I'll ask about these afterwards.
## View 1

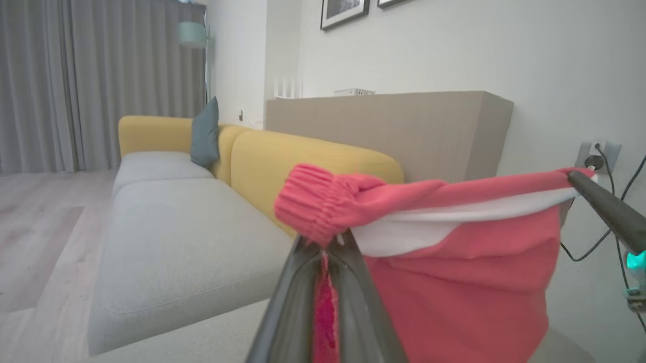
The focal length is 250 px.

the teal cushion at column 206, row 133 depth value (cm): 173
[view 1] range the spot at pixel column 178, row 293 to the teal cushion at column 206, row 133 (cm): 142
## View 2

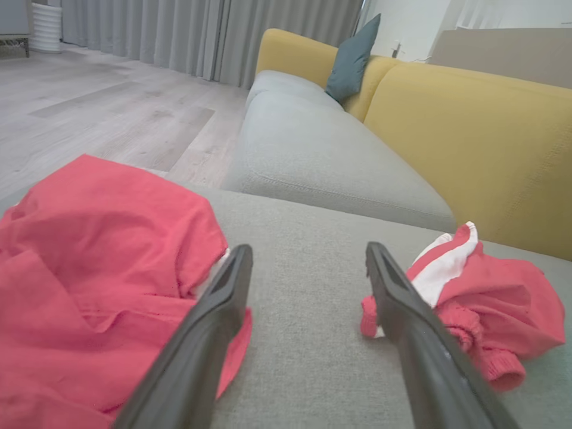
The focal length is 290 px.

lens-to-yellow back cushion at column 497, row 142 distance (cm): 68
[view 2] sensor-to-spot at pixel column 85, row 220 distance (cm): 22
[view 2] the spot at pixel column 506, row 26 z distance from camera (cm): 144
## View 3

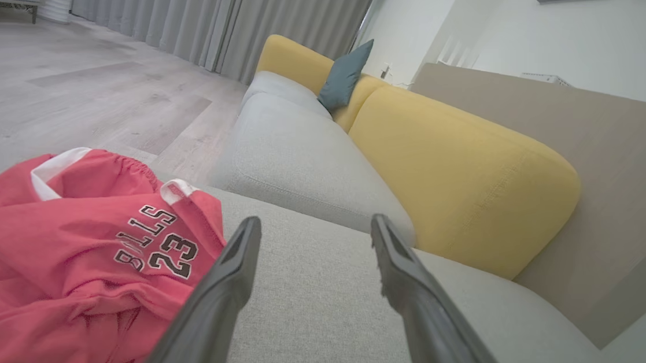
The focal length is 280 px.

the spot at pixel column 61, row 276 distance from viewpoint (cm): 15
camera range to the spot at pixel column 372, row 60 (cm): 272
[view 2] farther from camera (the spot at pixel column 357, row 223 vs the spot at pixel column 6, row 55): spot at pixel column 6, row 55
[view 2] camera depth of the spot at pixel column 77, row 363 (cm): 15
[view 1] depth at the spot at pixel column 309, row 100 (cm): 140
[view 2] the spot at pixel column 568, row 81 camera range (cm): 83
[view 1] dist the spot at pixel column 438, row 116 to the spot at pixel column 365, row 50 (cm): 80
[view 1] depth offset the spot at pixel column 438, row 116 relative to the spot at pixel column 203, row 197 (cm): -36
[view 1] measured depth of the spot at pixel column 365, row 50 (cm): 137
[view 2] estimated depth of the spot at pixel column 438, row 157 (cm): 89
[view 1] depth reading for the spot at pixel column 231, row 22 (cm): 231
